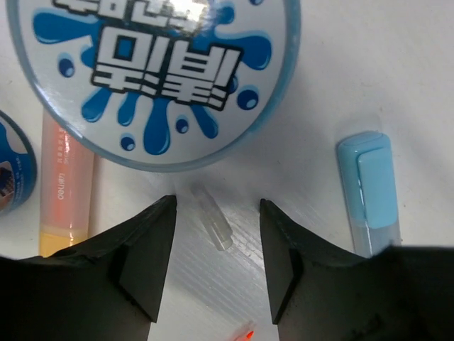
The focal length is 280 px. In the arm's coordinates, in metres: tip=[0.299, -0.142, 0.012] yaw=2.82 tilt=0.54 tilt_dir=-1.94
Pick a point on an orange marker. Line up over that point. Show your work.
Orange marker: pixel (67, 161)
Where the gripper would land: (215, 203)
Gap right in the picture ≈ -0.069 m
Gap up in the picture ≈ 0.027 m
Picture right, in the arm's axes = (cos(yaw), sin(yaw)) = (cos(2.82), sin(2.82)) = (-0.949, 0.316)
Picture up, in the arm's axes = (-sin(yaw), cos(yaw)) = (-0.316, -0.949)
Move = gap right × picture right + gap up × picture up = -0.069 × (-0.949, 0.316) + 0.027 × (-0.316, -0.949) = (0.057, -0.047) m
New position = tip + move = (0.299, -0.142) + (0.057, -0.047) = (0.356, -0.189) m
Length of the move = √(0.057² + (-0.047)²) = 0.074 m
Lined up before moving (within 0.02 m)? 0.074 ≥ 0.02, so no
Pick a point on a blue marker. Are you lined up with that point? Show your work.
Blue marker: pixel (364, 155)
Where the gripper would land: (215, 203)
Gap right in the picture ≈ 0.069 m
Gap up in the picture ≈ 0.031 m
Picture right, in the arm's axes = (cos(yaw), sin(yaw)) = (cos(2.82), sin(2.82)) = (-0.949, 0.316)
Picture up, in the arm's axes = (-sin(yaw), cos(yaw)) = (-0.316, -0.949)
Move = gap right × picture right + gap up × picture up = 0.069 × (-0.949, 0.316) + 0.031 × (-0.316, -0.949) = (-0.075, -0.008) m
New position = tip + move = (0.299, -0.142) + (-0.075, -0.008) = (0.224, -0.150) m
Length of the move = √((-0.075)² + (-0.008)²) = 0.075 m
Lined up (within 0.02 m)? 0.075 ≥ 0.02, so no
